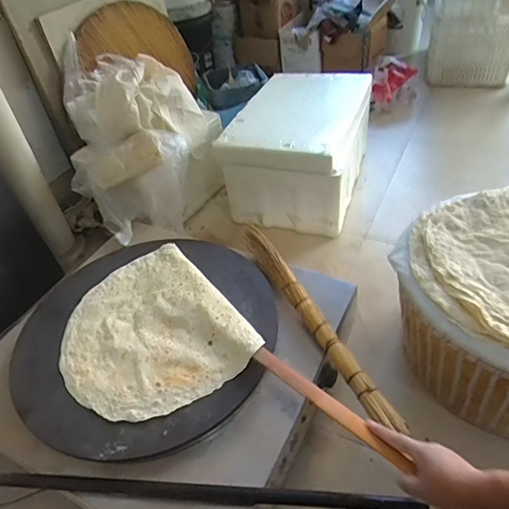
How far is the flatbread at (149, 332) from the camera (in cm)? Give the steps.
Endpoints: (81, 405), (212, 284)
Actual size ≈ 34.8 cm
Size in the image = √((212 - 81)² + (405 - 284)²) = 178 px
Focal length ≈ 440 px
Distance = focal length × actual size / size in the image = 440 × 34.8 / 178 = 86.0 cm
